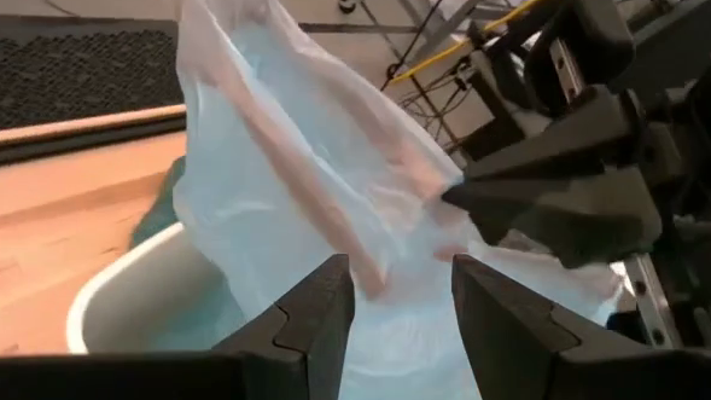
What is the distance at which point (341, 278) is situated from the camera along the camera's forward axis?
3.41 inches

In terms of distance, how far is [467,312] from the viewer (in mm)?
90

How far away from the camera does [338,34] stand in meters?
2.606

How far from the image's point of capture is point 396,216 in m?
0.165

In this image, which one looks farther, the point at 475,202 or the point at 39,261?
the point at 39,261

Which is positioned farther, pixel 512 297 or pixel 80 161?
pixel 80 161

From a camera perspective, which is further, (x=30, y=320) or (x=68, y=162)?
(x=68, y=162)

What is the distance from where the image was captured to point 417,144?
15.8 centimetres

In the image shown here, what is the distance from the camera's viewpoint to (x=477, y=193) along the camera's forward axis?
0.516ft

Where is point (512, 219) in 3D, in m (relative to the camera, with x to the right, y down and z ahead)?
(0.066, 0.008, 0.162)

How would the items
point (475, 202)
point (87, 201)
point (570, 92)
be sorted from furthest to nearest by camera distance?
point (87, 201) > point (570, 92) > point (475, 202)

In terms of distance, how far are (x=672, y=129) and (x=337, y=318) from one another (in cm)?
16.4

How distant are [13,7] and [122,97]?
1015mm

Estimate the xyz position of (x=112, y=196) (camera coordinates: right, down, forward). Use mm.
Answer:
(-290, -4, 475)

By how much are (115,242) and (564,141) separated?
47.2 centimetres

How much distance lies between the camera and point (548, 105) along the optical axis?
0.224m

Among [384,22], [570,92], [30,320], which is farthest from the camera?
[384,22]

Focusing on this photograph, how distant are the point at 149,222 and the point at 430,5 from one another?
3173 millimetres

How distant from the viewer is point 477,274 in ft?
0.287

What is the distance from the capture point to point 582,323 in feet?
0.211

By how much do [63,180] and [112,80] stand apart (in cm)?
46.2

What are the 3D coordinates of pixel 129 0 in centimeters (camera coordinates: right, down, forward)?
(-97.4, -86.0, 171.5)

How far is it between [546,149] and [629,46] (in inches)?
2.92
